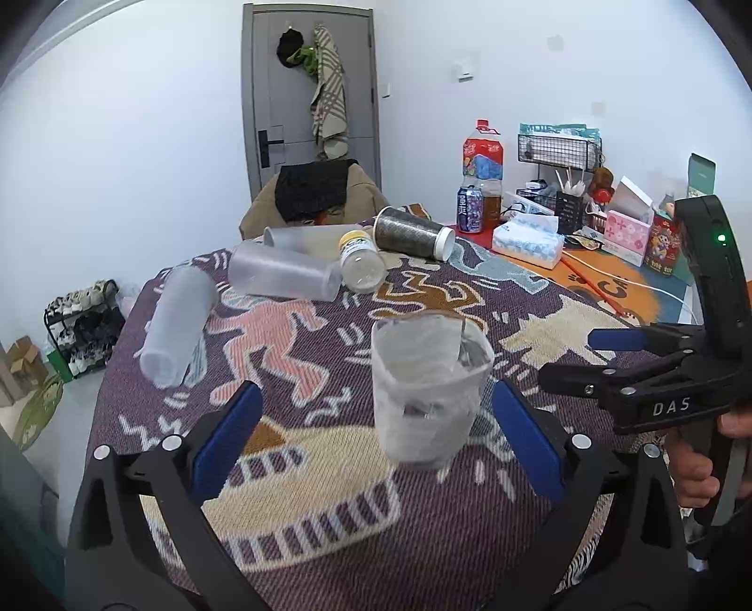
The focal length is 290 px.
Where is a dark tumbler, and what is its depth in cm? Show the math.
Location: (414, 233)
Edges: (408, 255), (417, 216)
Size in pixels = sqrt((417 - 408)^2 + (255 - 216)^2) = 40 px
Actual size ≈ 7.3 cm
Distance = focal length * actual size / size in pixels = 290 * 7.3 / 40 = 52.9 cm
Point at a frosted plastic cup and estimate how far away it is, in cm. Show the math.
Location: (286, 272)
Edges: (279, 296), (290, 250)
Size in pixels = sqrt((290 - 279)^2 + (296 - 250)^2) = 47 px
Actual size ≈ 6.7 cm
Distance = focal length * actual size / size in pixels = 290 * 6.7 / 47 = 41.3 cm
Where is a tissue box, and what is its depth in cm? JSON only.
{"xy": [527, 240], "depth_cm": 50.0}
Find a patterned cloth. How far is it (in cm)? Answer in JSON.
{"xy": [329, 508], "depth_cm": 15.8}
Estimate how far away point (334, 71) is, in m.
1.312
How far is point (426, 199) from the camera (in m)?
1.571
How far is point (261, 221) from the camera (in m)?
1.033
